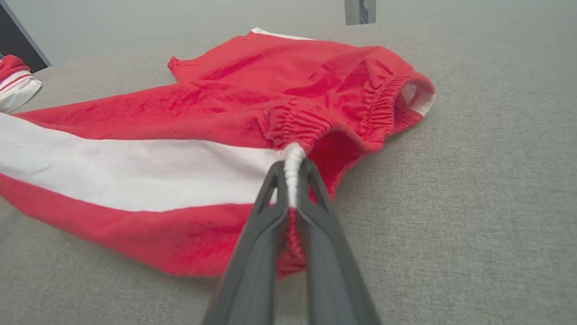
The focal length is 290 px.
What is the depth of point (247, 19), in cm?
71.6
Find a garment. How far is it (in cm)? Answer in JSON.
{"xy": [134, 168], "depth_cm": 15.3}
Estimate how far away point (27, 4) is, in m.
0.781
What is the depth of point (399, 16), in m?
0.651
